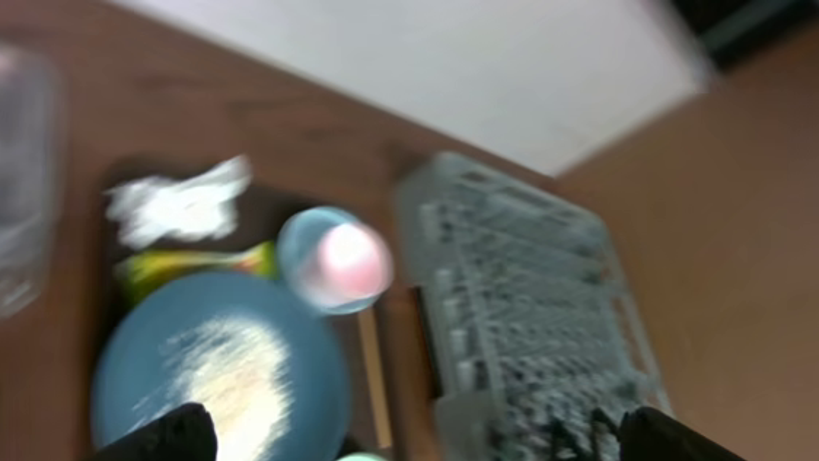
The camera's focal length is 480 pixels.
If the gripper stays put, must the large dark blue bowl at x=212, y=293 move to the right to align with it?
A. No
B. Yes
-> B.
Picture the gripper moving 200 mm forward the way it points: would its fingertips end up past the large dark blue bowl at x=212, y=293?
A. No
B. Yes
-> A.
